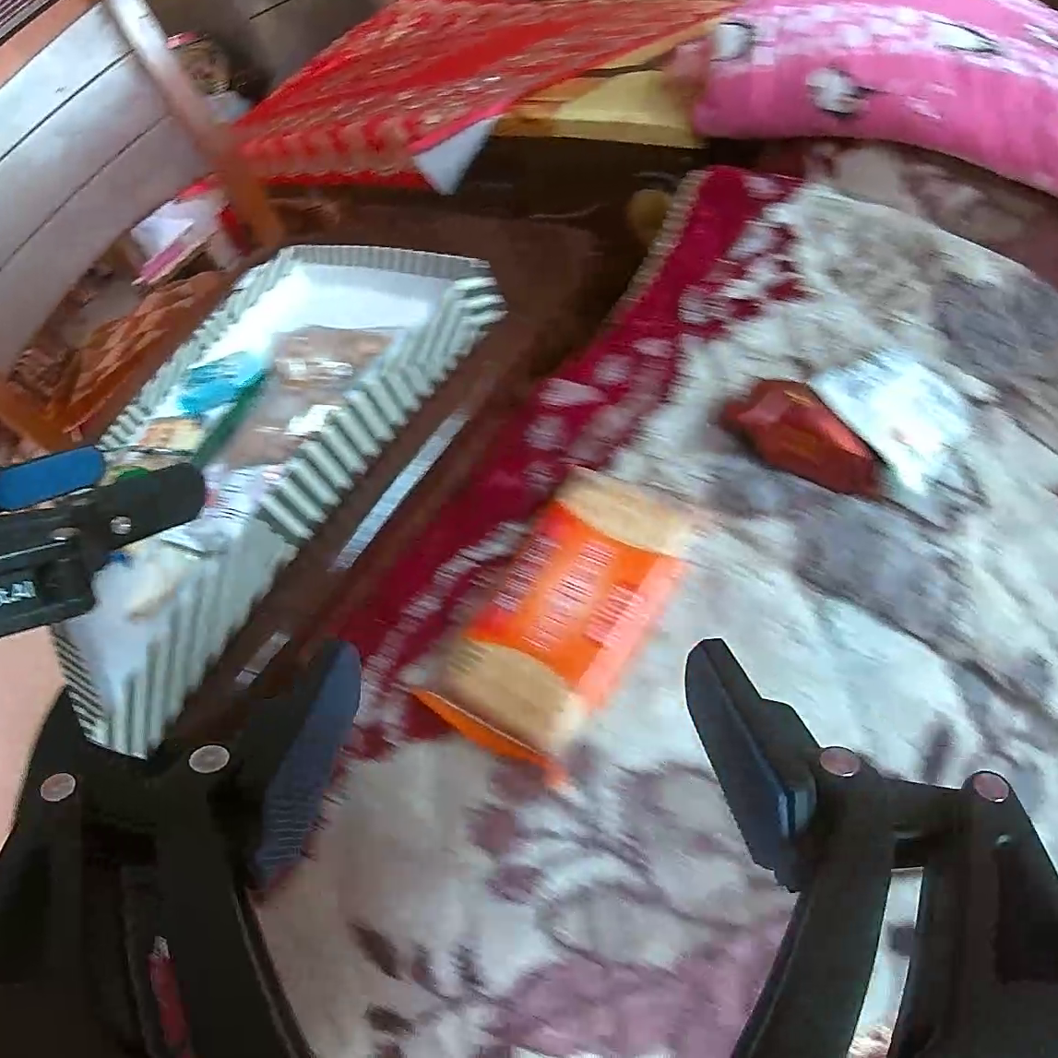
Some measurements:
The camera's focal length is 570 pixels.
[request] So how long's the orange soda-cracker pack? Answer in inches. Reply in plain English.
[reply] A ruler laid along the orange soda-cracker pack would read about 4.5 inches.
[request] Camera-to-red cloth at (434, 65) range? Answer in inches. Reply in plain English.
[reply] The depth of the red cloth at (434, 65) is 31.1 inches.
